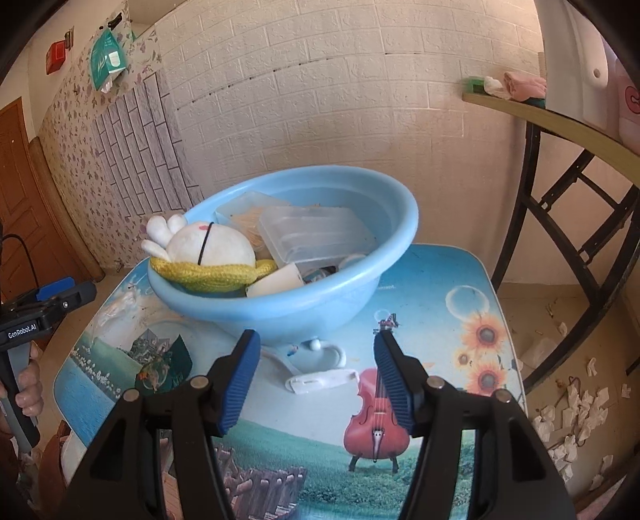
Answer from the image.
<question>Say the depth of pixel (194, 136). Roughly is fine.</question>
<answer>67 cm</answer>
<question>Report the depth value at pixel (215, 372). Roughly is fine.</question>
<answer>8 cm</answer>
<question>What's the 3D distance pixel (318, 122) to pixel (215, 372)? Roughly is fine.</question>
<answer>67 cm</answer>
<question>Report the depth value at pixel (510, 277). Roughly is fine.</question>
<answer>73 cm</answer>
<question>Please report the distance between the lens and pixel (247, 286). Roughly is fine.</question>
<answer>18 cm</answer>
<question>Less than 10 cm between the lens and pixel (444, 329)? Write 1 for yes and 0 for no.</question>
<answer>0</answer>
